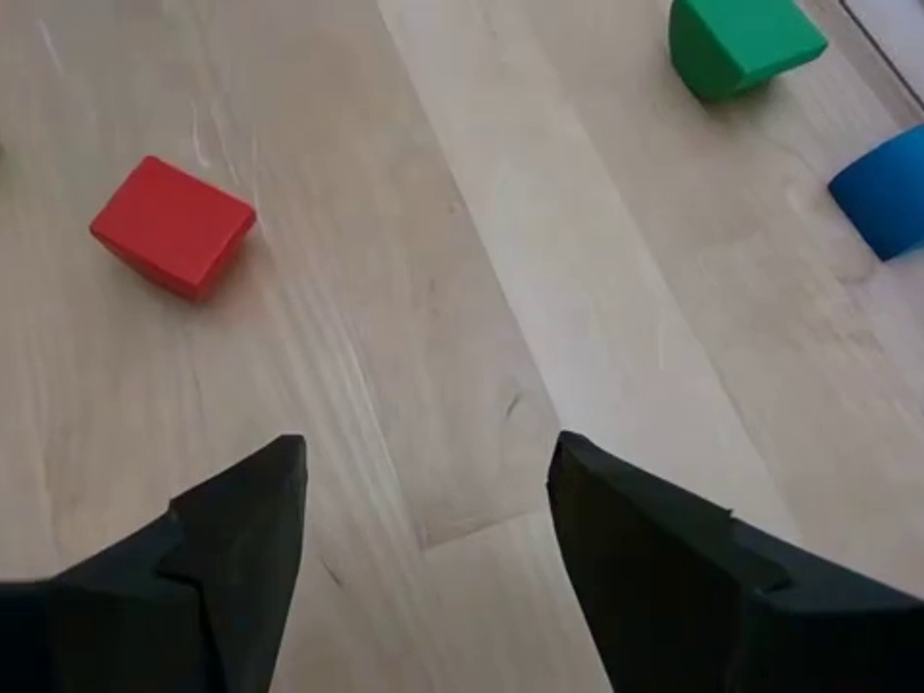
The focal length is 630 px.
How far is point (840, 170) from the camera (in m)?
0.194
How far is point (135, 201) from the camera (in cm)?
17.9
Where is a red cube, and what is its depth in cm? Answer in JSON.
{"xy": [170, 224], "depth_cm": 17.6}
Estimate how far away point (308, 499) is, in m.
0.168
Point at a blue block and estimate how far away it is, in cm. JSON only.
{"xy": [909, 193], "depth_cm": 17.5}
